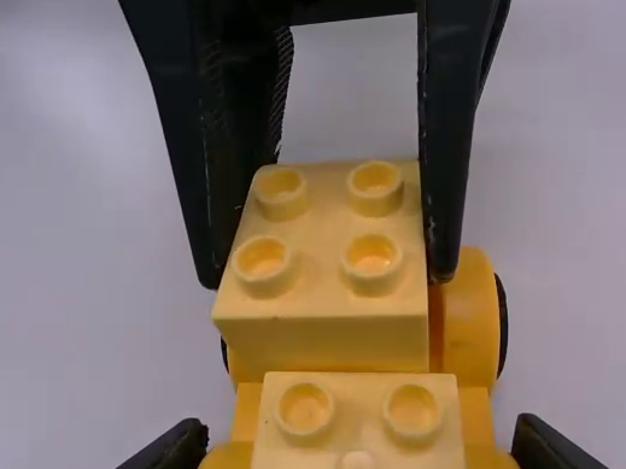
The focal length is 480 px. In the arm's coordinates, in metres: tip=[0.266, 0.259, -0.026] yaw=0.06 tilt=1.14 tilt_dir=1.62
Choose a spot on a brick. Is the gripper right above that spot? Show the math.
Brick: pixel (320, 326)
Going straight down, the gripper lands at: (360, 444)
Error right in the picture ≈ -0.006 m
Error up in the picture ≈ 0.005 m
Picture right, in the arm's axes = (cos(yaw), sin(yaw)) = (cos(0.06), sin(0.06)) = (0.998, 0.060)
Picture up, in the arm's axes = (-sin(yaw), cos(yaw)) = (-0.060, 0.998)
Move = error right · picture right + error up · picture up = -0.006 · (0.998, 0.060) + 0.005 · (-0.060, 0.998) = (-0.006, 0.005) m
Target = tip + move = (0.266, 0.259) + (-0.006, 0.005) = (0.260, 0.264) m
Distance to move = √((-0.006)² + 0.005²) = 0.008 m
Lined up (within 0.02 m)? 0.008 < 0.02, so yes
